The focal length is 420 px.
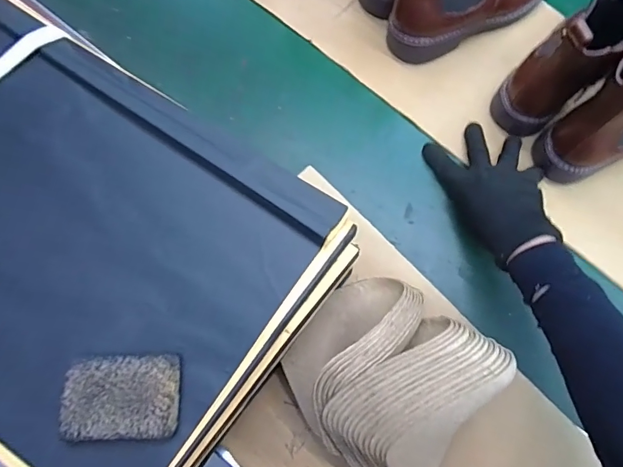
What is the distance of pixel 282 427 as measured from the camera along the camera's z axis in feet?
1.32

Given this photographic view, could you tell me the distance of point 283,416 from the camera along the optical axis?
40.4 cm

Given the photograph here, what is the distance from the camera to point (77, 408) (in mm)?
274

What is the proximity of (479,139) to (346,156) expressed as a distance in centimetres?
15.3

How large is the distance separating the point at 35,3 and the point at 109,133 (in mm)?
358

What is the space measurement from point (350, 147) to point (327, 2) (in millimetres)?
206

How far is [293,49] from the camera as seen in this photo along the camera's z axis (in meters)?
0.53

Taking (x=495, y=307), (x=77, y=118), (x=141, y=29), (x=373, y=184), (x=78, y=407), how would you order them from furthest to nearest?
(x=141, y=29), (x=373, y=184), (x=495, y=307), (x=77, y=118), (x=78, y=407)

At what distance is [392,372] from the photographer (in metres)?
0.30

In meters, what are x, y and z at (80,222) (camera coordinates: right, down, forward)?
(-0.160, -0.008, 0.312)

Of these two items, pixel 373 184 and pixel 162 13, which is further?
pixel 162 13

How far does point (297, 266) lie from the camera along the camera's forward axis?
285mm

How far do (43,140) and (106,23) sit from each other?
30.0cm

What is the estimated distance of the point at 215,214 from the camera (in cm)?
29.4

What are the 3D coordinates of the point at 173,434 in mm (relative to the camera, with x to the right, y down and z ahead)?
(-85, 126, 273)

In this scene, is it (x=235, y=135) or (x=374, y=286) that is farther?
(x=235, y=135)

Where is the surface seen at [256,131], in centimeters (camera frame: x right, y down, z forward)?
(-6.3, -12.0, 50.4)

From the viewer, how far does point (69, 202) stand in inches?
12.37

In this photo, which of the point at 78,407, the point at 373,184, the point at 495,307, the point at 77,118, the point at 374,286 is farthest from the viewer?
the point at 373,184

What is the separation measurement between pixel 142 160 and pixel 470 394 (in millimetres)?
290

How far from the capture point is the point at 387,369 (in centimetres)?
30.6

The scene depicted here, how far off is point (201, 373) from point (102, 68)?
238 mm

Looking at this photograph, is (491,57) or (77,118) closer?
(77,118)
